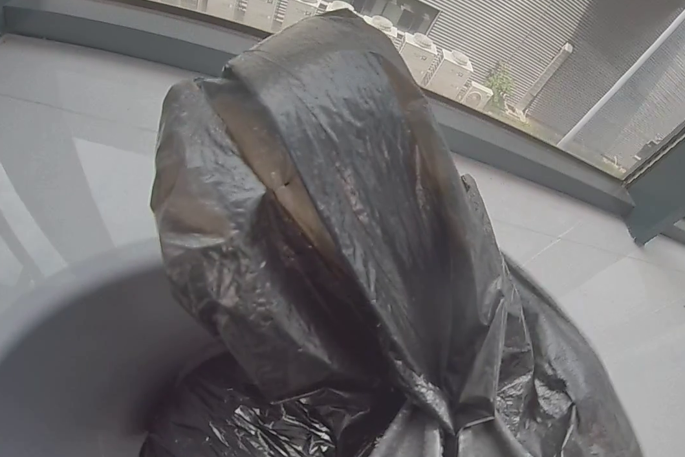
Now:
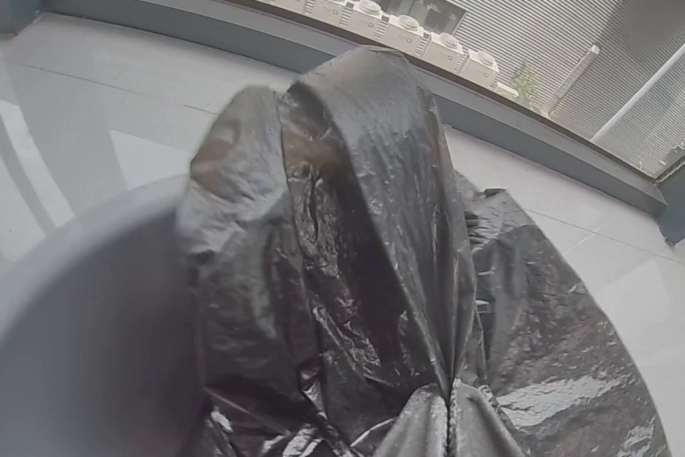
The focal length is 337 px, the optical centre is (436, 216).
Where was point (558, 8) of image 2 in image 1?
[530, 8]
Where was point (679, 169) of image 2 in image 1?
[649, 168]
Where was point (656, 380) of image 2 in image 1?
[627, 374]
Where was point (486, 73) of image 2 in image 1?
[460, 73]
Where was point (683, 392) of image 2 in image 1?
[654, 385]
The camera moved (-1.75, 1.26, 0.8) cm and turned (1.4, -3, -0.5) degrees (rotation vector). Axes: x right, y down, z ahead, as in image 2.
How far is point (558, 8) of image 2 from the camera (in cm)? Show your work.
Match in image 1: (530, 8)
Lens distortion: too large to triangulate
Estimated depth ≈ 49.5 cm
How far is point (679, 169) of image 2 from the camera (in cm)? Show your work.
Match in image 1: (649, 168)
Lens distortion: too large to triangulate
Estimated depth ≈ 78.0 cm
